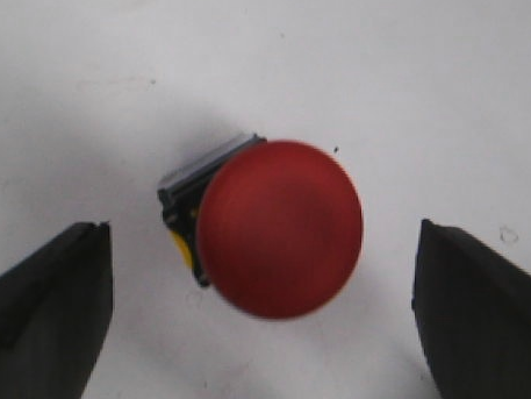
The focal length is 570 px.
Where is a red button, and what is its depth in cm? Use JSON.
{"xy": [281, 215], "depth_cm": 12.6}
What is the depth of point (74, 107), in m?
0.185
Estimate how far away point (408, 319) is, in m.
0.216
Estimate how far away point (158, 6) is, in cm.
19.4
